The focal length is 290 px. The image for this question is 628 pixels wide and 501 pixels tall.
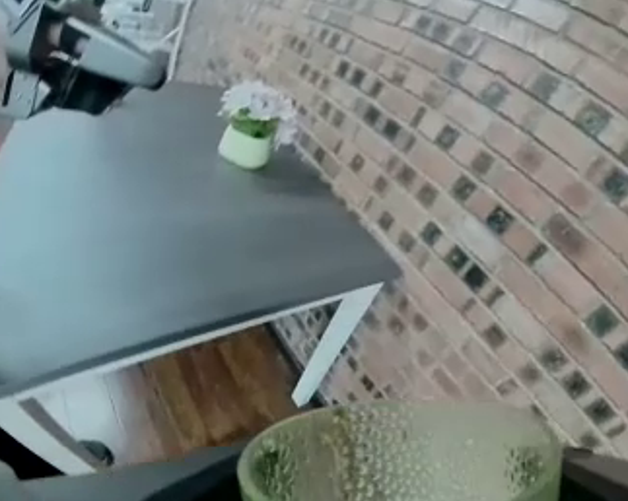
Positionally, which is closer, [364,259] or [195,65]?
[364,259]

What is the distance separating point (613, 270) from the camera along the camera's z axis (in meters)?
0.305

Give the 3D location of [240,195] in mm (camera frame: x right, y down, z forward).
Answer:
(-166, -124, 683)

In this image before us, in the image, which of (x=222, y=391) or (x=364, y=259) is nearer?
(x=364, y=259)

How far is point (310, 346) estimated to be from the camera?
1065 mm

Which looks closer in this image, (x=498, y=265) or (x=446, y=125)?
(x=498, y=265)

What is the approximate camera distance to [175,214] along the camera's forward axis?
567 millimetres

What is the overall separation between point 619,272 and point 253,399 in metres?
1.203

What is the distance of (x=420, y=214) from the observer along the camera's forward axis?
61.4 centimetres

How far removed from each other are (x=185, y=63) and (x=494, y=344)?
269.1 centimetres

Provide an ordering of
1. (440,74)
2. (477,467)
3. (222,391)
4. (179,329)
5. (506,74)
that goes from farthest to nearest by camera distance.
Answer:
1. (222,391)
2. (440,74)
3. (506,74)
4. (179,329)
5. (477,467)

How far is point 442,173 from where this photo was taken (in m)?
0.562

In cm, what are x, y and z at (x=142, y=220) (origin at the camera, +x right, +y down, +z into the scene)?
(-30.7, -5.9, 52.7)

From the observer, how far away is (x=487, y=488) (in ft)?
0.229

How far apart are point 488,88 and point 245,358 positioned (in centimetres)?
122.7

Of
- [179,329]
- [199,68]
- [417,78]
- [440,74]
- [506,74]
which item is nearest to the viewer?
[179,329]

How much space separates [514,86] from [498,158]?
138mm

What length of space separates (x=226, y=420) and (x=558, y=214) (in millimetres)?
1184

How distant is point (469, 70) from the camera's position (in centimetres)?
49.0

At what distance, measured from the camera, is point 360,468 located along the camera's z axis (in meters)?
0.091

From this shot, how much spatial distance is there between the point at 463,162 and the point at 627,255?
344 millimetres

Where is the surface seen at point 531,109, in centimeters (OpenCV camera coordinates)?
(35.4, -26.5, 40.1)

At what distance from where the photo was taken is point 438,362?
1.974ft
